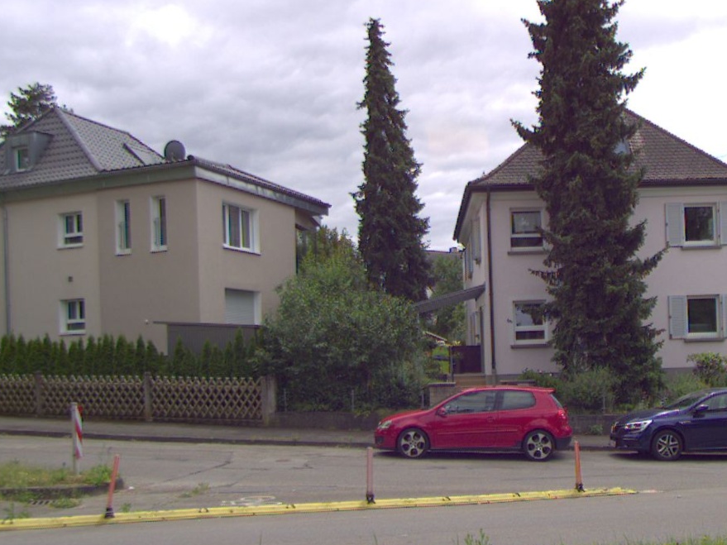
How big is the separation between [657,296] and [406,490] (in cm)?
1704

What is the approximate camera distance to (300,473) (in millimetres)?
12838

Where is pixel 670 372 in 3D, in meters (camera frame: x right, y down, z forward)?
(7.92, 2.46, 20.15)

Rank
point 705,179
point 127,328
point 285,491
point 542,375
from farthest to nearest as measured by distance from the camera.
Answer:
point 127,328
point 705,179
point 542,375
point 285,491

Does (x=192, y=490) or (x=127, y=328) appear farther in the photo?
(x=127, y=328)

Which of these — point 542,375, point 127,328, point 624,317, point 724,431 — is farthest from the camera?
point 127,328

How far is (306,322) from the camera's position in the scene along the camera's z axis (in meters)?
20.9

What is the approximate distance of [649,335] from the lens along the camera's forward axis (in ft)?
70.8

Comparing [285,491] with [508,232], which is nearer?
[285,491]

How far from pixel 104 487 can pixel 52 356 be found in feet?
42.1

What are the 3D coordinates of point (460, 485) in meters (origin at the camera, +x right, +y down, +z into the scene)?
(1.27, 2.69, 10.49)

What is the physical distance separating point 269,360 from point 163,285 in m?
7.34

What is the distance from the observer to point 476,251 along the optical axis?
2654cm

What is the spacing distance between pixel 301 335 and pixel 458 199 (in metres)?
9.79

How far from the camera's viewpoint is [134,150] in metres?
33.6

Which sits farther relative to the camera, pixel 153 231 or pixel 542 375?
pixel 153 231

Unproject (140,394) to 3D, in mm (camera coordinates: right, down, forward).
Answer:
(-5834, 3130, 22113)

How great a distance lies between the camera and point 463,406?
16.4m

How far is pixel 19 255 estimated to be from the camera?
2982 centimetres

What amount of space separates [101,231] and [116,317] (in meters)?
2.78

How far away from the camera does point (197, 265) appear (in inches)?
1052

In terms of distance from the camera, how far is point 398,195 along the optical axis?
33450 mm

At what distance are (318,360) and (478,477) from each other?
37.3 feet
